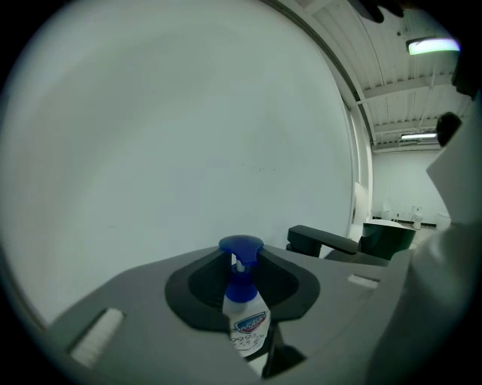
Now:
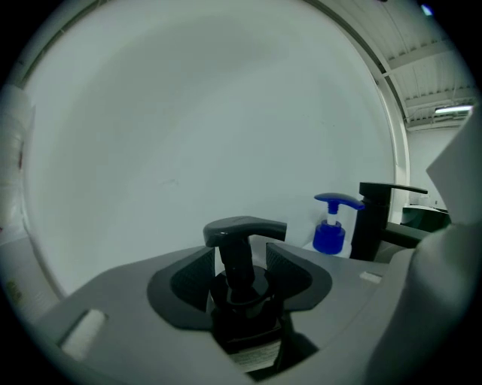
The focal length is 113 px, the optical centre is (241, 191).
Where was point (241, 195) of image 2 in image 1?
[166, 243]
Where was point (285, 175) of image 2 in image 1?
[208, 226]
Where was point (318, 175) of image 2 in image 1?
[245, 223]
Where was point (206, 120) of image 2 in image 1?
[137, 174]
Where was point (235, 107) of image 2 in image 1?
[163, 160]
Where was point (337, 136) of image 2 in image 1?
[276, 180]
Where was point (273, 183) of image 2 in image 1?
[196, 233]
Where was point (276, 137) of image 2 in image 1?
[201, 191]
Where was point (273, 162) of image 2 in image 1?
[196, 215]
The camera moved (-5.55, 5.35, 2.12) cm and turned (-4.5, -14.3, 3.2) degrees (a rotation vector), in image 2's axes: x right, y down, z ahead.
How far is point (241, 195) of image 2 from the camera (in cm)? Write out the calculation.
Match in image 1: (166, 243)
Lens distortion: too large to triangulate
Depth by eye ≈ 11.9 cm
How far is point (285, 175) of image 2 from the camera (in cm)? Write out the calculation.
Match in image 1: (208, 226)
Lens distortion: small
Corrected for the turn = (208, 226) rotated by (4.5, 14.3, -3.2) degrees = (239, 216)
Parallax in x = 239 - 285 = -46 px
Pixels from centre = 239 - 241 = -2 px
Depth = (focal length × move right - pixels from centre × move ahead) / parallax = (113 × (-5.55) - (-2) × 2.12) / (-46) = (-627.15 - (-4.24)) / (-46) = -622.91 / (-46) = 13.5 cm
